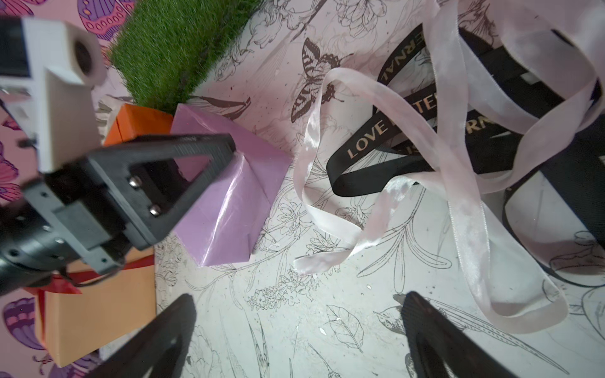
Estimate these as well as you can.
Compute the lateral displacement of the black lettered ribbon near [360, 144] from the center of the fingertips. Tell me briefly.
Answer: Estimate: 2.2 inches to the right.
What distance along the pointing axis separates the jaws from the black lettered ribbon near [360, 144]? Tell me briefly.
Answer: 4.9 inches along the approach axis.
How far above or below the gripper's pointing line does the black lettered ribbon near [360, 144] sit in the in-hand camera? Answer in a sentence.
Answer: Shift 1.3 inches up to line up.
